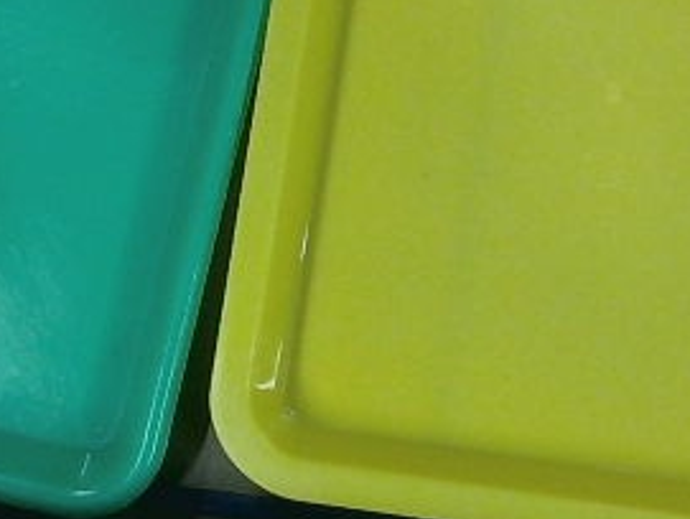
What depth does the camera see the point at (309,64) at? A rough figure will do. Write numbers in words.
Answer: Forty-three centimetres.
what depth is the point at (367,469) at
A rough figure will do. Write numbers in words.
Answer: Forty-two centimetres.
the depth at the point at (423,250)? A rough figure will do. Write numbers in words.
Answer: Forty-five centimetres.
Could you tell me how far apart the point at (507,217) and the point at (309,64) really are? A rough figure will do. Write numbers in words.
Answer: Nine centimetres.
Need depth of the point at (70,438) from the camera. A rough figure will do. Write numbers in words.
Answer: Forty-four centimetres.
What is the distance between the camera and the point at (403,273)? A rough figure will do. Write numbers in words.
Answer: Forty-five centimetres.
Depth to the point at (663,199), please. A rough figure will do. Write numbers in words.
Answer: Forty-five centimetres.
